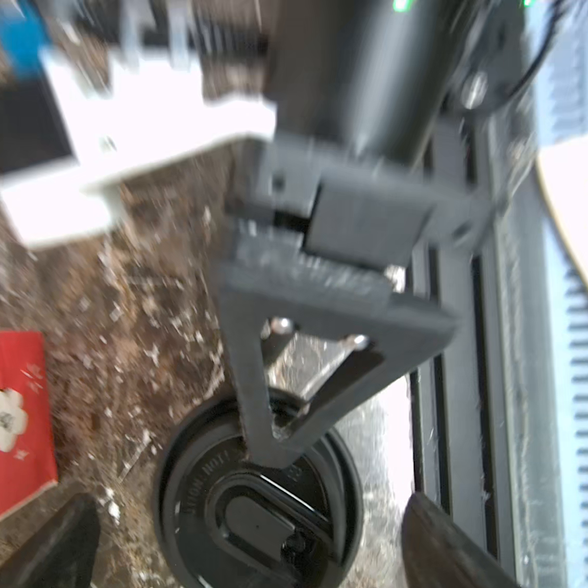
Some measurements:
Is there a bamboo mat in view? No.
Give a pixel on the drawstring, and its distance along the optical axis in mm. Not found.
